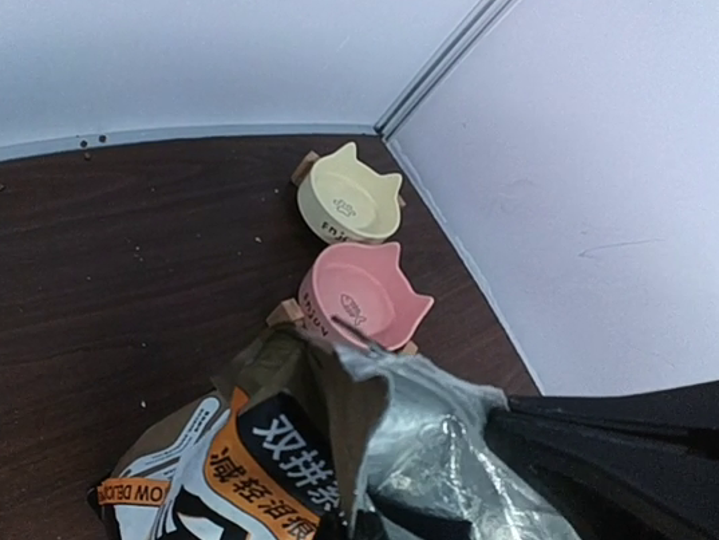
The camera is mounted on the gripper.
For the spot at column 149, row 165 versus the spot at column 597, row 322, the deeper object is the spot at column 597, row 322.
For the spot at column 442, row 401 versus the spot at column 173, row 228, the deeper object is the spot at column 173, row 228.
For the spot at column 103, row 103 versus the spot at column 506, row 6, the deeper object is the spot at column 506, row 6.
The spot at column 90, row 331 sits 13.2 inches from the camera.
The actual distance between the spot at column 173, row 228 and the spot at column 103, row 103 is close to 6.8 inches.
The estimated distance from the spot at column 597, row 322 to the spot at column 90, row 331 is 26.0 inches.
